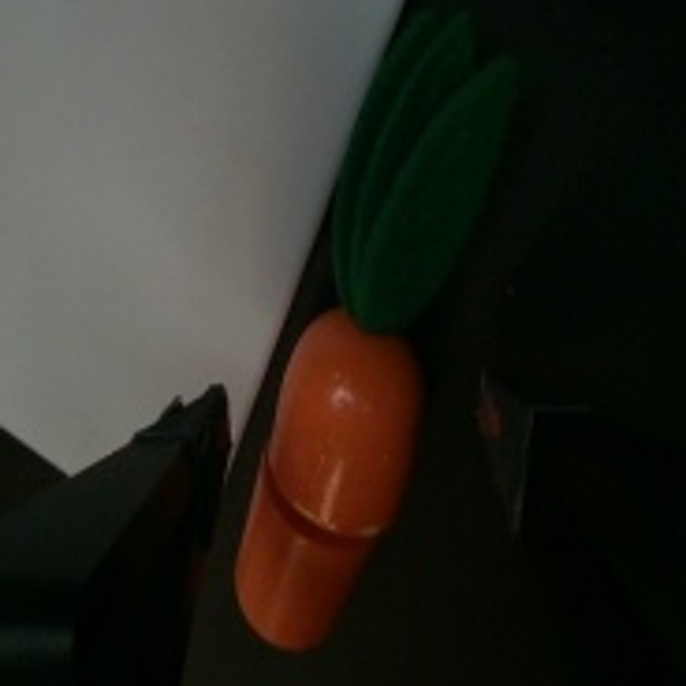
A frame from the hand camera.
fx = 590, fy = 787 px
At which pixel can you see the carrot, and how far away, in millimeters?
[333, 501], 144 mm
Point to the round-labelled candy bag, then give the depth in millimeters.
No round-labelled candy bag in view
